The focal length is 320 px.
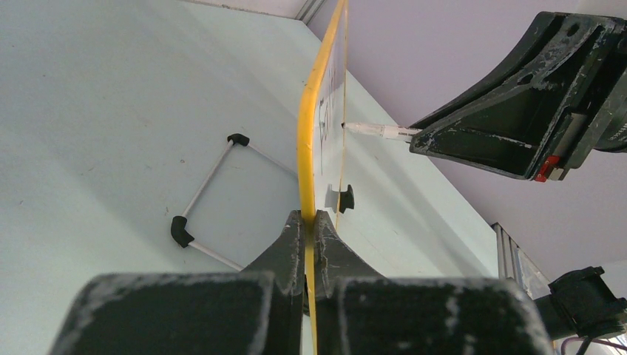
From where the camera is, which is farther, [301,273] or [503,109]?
[503,109]

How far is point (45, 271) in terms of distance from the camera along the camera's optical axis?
0.190 metres

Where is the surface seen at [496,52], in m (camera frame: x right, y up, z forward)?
(0.386, 0.268, 0.673)

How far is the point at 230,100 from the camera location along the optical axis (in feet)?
1.341

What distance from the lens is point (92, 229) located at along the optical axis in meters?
0.219

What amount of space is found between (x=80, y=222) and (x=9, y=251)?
0.038m

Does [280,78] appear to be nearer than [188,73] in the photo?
No

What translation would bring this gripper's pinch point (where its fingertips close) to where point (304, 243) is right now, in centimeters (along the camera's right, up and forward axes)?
(-0.2, -0.2, -4.9)

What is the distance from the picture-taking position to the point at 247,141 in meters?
0.372

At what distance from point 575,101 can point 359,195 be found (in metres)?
0.302

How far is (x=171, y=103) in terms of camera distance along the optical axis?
340 millimetres

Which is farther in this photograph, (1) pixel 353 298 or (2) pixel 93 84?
(2) pixel 93 84

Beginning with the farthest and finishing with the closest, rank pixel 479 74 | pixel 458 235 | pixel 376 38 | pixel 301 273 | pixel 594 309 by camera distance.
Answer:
1. pixel 376 38
2. pixel 479 74
3. pixel 458 235
4. pixel 594 309
5. pixel 301 273

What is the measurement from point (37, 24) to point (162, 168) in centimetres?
18.0

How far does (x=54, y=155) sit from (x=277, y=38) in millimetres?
493

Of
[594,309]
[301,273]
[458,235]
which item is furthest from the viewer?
[458,235]

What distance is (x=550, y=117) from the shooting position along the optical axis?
0.648 ft

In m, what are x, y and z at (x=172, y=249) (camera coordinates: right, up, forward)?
(-0.112, -0.056, 0.247)

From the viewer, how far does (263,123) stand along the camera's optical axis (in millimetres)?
424

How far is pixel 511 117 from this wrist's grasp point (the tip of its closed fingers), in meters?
0.155

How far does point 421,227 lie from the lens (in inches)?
20.90

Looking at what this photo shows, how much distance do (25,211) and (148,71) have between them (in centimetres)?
20.1

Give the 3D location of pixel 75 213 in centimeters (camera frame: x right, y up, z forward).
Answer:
(-16.7, -2.5, 21.9)

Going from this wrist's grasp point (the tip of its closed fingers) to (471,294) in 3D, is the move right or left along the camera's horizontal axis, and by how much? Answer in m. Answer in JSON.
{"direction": "right", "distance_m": 0.018}

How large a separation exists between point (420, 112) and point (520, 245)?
0.425 metres

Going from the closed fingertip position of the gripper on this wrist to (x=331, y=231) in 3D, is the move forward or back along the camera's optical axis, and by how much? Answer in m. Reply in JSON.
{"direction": "back", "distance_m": 0.035}

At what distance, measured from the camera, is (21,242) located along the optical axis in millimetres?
191
